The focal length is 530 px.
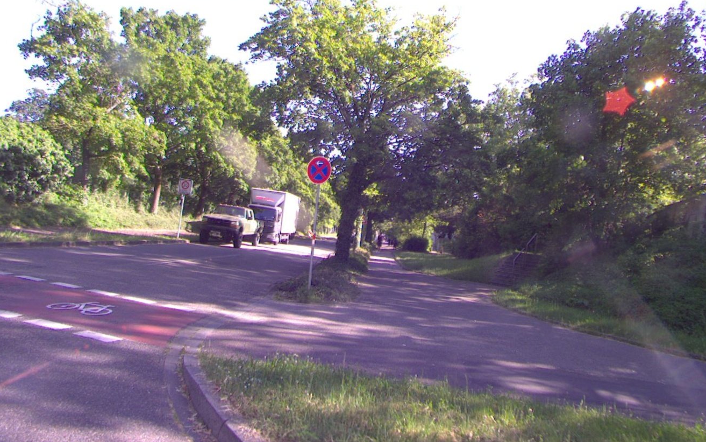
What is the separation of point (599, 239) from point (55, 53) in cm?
2417

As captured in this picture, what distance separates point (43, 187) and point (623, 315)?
22.2 meters

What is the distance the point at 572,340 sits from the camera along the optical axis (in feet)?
32.8

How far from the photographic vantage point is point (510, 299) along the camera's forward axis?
15144 mm

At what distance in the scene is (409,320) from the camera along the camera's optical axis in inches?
404

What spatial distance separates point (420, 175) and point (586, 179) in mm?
5907

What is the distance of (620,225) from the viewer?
18609mm

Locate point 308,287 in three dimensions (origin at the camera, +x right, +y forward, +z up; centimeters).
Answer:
(-95, 1133, -135)

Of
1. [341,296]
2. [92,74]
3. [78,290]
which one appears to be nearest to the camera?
[78,290]

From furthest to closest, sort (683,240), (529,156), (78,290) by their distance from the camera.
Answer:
(529,156)
(683,240)
(78,290)

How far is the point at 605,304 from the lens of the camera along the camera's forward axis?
14388mm

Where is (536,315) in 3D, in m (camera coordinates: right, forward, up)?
(4.42, 12.73, -2.19)

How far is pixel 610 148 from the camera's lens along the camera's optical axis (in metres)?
19.8

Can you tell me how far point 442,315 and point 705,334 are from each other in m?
5.85

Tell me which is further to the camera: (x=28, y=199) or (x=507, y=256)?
(x=507, y=256)

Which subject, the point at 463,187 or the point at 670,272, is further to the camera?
the point at 463,187

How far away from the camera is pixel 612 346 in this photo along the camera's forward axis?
32.3 ft

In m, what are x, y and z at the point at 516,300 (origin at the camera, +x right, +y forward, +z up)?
(4.62, 14.87, -2.16)

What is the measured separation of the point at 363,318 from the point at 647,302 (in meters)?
8.14

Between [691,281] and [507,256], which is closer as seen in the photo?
[691,281]

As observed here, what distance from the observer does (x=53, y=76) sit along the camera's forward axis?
26.1 m

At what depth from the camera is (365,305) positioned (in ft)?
38.3

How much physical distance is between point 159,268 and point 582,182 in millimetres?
14203
